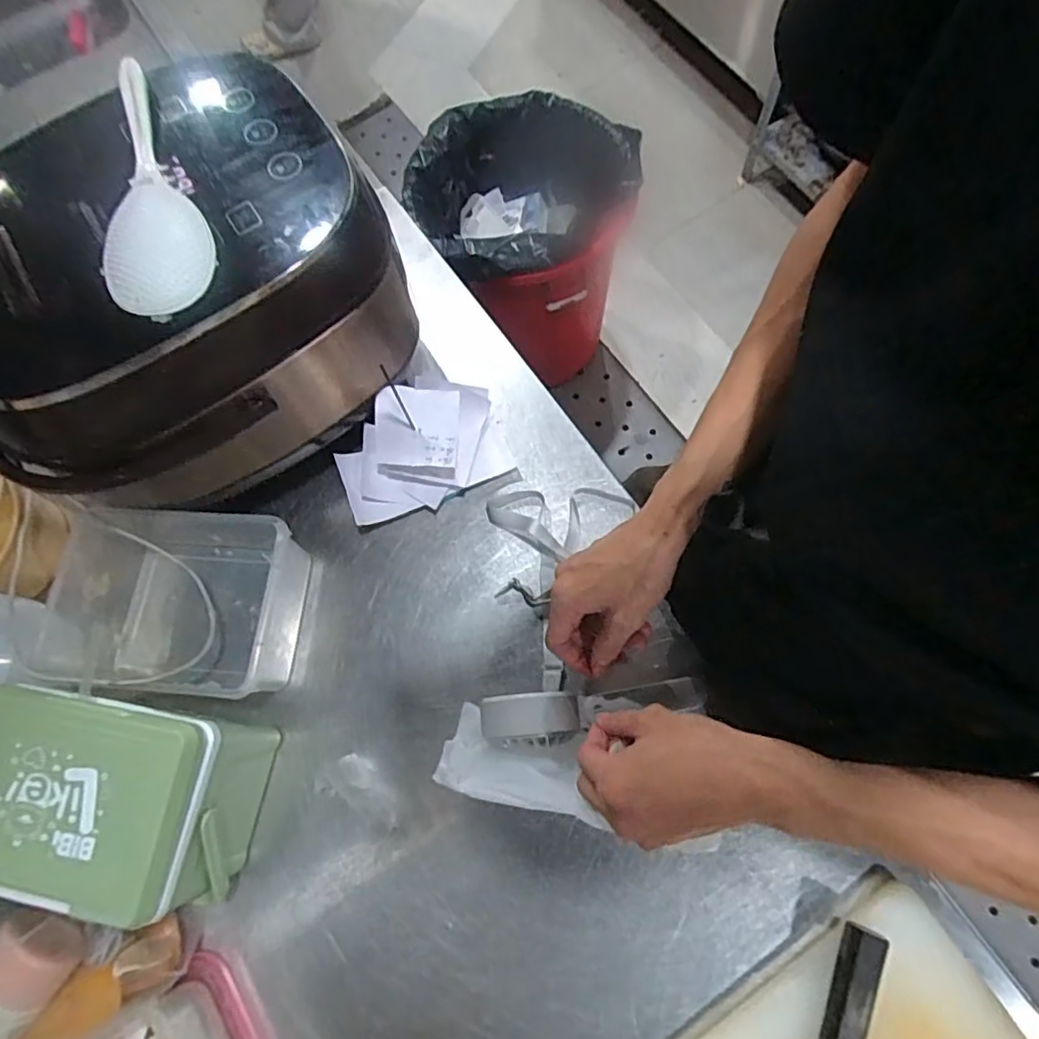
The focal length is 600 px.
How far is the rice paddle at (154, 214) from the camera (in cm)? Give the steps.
Endpoints: (138, 61), (117, 305)
Physical size: about 17.6 cm
Size in pixels = sqrt((138 - 117)^2 + (305 - 61)^2) = 245 px
Depth = focal length * physical size / size in pixels = 600 * 17.6 / 245 = 43.1 cm
